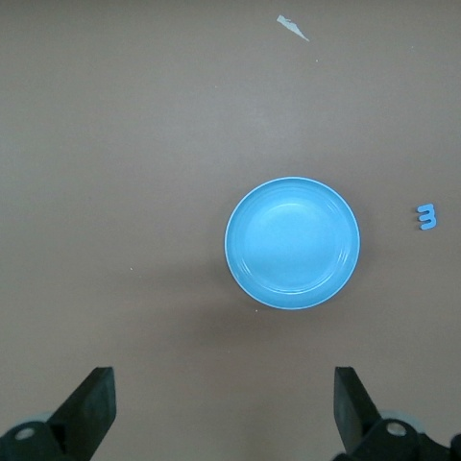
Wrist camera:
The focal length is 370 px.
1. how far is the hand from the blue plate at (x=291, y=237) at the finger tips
My estimate: 41.0 cm.
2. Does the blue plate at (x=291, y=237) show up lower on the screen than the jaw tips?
No.
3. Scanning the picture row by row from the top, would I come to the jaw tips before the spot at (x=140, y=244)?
No.
